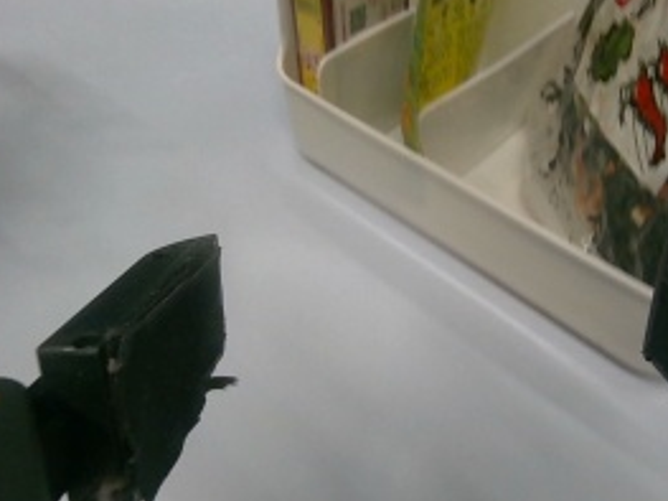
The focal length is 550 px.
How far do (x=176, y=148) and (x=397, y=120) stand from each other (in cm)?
11.9

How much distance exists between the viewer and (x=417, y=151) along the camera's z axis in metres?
0.219

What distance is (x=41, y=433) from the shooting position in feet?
0.219

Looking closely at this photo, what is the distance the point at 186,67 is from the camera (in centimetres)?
35.5

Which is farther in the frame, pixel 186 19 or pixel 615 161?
pixel 186 19

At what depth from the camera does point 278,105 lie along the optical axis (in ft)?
1.071

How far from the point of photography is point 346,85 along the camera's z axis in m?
0.257

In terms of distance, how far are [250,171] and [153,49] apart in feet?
0.473

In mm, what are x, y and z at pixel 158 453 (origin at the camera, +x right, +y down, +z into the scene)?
(-23, 26, 74)

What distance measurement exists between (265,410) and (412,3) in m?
0.206

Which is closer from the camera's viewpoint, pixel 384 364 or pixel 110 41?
pixel 384 364

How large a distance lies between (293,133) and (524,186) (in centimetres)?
11.8

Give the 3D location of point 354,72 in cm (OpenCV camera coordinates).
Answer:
(1.0, -8.3, 25.6)

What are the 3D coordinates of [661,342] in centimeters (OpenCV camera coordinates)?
(5.3, 1.5, 8.5)

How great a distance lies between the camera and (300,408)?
0.201m

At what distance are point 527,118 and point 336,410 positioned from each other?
186 millimetres

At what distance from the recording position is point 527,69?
258mm

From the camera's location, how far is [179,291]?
0.079 meters

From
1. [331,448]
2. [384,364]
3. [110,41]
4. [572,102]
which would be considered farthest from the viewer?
[110,41]

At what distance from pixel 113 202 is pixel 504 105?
195mm

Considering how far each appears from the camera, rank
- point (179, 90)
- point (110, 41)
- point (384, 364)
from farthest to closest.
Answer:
point (110, 41) → point (179, 90) → point (384, 364)

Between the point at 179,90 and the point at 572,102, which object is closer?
the point at 572,102

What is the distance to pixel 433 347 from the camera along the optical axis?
0.215 m
